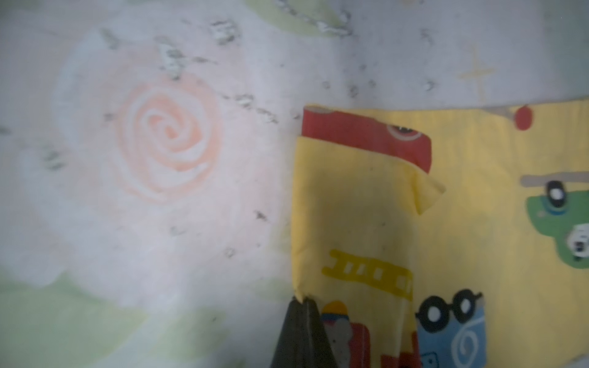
what is distance of the pillowcase @ 478,223 to the camera
A rough figure will do.
=> 5in
The spot at 132,342 is how far from the camera? A rough figure will do.
=> 3in
Guess how far the spot at 470,50 is from the lens. A rough figure will do.
=> 5in
Work out how far the pillowcase @ 478,223 is from the mat @ 159,223. A rough figure will do.
=> 7in
